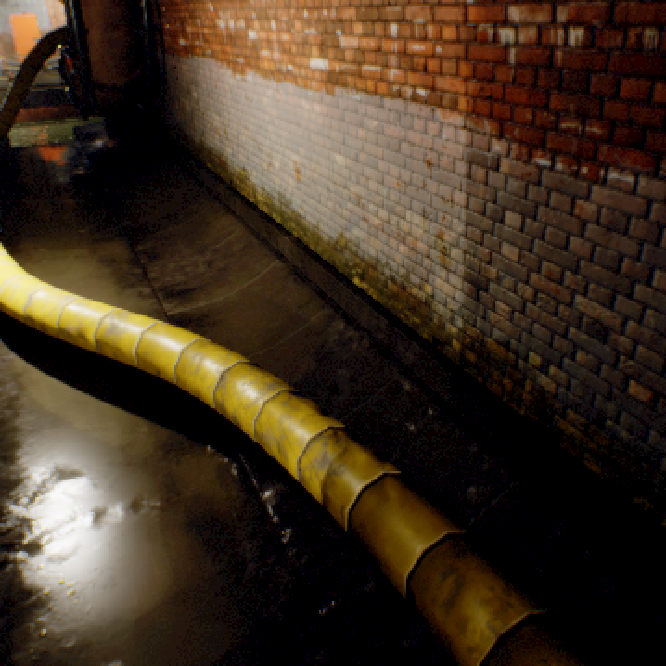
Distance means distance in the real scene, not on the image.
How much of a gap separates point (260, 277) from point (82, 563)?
3.49 m

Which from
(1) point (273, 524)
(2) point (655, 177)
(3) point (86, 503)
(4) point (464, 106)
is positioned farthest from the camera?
(3) point (86, 503)

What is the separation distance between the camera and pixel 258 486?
13.0ft

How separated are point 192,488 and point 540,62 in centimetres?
334

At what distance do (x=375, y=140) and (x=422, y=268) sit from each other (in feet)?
3.37

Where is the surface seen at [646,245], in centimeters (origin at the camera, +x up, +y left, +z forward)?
(37, -133, 254)

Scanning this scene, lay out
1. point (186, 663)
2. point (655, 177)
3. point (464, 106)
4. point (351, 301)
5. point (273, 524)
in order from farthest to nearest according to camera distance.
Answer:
point (351, 301) → point (273, 524) → point (464, 106) → point (186, 663) → point (655, 177)

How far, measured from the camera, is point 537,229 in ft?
10.2

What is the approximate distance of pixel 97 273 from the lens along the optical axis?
741 cm

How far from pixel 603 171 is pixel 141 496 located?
134 inches

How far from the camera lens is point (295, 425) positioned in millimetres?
3564

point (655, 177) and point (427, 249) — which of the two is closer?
point (655, 177)

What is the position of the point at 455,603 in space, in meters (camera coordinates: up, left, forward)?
(-1.14, -0.51, 2.59)

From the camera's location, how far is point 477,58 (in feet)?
10.3

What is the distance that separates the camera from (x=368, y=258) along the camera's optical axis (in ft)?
16.2

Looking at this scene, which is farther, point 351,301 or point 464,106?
point 351,301

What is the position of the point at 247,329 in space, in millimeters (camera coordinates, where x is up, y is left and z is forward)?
(44, 828, 5696)

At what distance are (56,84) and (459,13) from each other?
26157 mm

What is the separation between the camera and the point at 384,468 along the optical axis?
3235 mm

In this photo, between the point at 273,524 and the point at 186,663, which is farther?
the point at 273,524

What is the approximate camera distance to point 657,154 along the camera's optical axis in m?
2.38

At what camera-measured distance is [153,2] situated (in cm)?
971

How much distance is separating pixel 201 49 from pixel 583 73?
670cm
